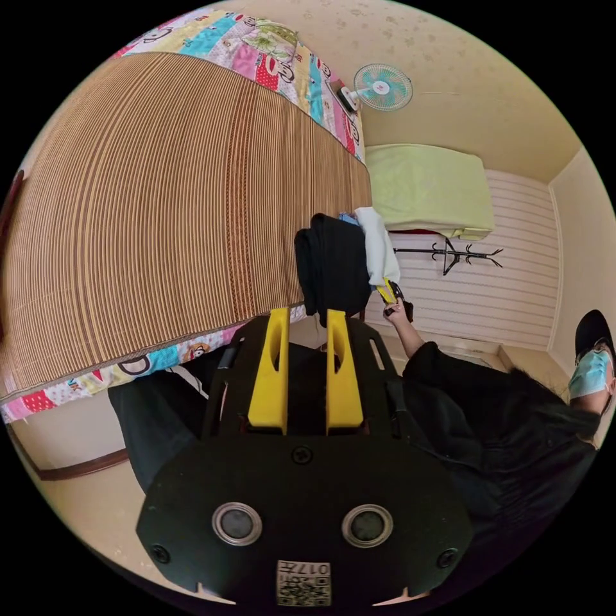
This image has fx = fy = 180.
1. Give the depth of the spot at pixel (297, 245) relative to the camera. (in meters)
0.565
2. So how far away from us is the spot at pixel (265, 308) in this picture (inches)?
20.8
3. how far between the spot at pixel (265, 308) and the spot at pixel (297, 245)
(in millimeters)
230
